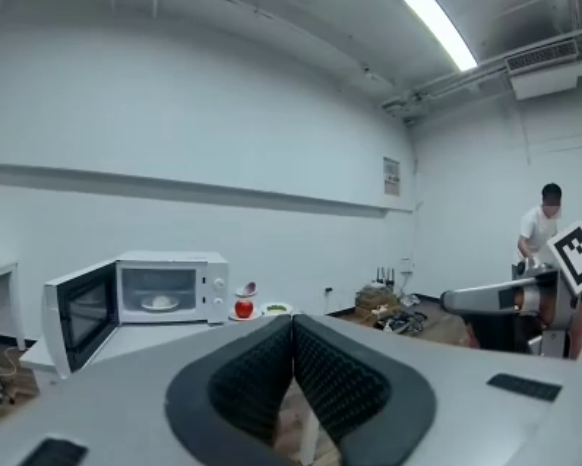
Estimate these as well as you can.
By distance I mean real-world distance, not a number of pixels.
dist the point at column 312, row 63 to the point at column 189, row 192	203cm.
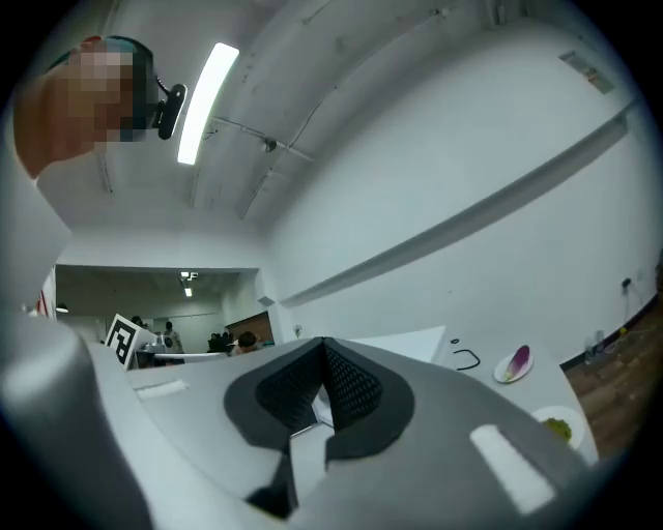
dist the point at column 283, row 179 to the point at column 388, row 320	231cm.
